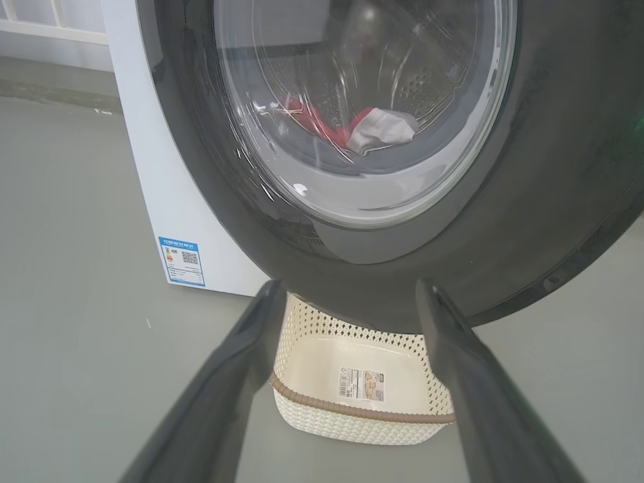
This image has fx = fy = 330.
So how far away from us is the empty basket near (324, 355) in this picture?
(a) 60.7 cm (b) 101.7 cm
(a) 60.7 cm

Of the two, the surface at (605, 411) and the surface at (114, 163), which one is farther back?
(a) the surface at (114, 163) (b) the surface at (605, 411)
(a) the surface at (114, 163)

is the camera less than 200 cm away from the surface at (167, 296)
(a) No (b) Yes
(b) Yes

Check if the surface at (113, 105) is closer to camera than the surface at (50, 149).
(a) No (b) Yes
(a) No

